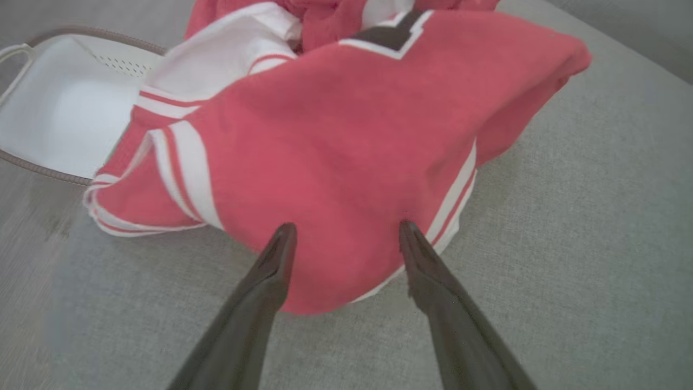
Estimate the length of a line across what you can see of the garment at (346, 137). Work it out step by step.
Real size ≈ 18.0 cm
Endpoints: (165, 54), (470, 194)
Size in pixels = √((470 - 165)² + (194 - 54)²) = 336 px
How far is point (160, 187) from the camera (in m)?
0.12
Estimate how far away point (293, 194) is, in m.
0.10
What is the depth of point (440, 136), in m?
0.09
